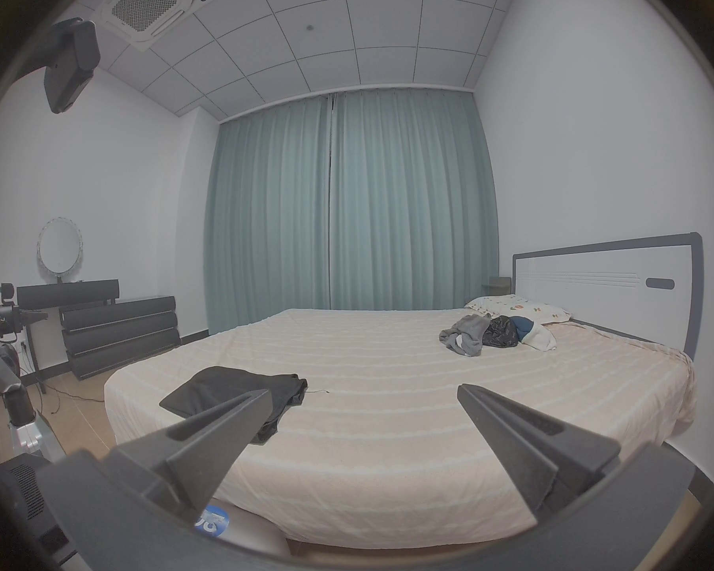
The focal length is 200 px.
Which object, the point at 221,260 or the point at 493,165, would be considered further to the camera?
the point at 221,260

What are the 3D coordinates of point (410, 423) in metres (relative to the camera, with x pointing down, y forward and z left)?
(0.271, 0.350, -0.105)

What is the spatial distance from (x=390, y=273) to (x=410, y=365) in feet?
4.30

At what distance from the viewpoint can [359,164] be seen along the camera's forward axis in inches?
72.99

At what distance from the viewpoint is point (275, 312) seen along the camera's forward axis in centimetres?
204.1

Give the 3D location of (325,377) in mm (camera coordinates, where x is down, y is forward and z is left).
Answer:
(262, 548, 90)

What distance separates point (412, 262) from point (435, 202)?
61.4cm

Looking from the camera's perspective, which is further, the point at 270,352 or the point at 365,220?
the point at 365,220

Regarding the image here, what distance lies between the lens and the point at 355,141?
185.0 cm

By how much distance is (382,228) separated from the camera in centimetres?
185.8

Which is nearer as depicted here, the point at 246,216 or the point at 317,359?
the point at 317,359

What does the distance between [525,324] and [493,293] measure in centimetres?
118.2

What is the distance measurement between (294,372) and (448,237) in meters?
1.75

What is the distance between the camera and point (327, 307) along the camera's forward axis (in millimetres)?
1950

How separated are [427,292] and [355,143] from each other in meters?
1.66

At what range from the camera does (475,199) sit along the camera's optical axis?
1.74 m

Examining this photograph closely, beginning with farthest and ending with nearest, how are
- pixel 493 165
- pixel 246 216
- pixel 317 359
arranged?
pixel 246 216
pixel 493 165
pixel 317 359

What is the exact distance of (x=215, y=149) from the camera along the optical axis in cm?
210.5

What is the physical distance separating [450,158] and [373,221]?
1.04 meters

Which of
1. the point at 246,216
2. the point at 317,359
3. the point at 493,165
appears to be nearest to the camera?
the point at 317,359

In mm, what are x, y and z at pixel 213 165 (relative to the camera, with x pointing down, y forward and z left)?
(-1568, 2110, 1872)

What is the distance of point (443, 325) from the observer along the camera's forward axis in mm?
1081

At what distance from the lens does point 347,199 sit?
188.3 cm
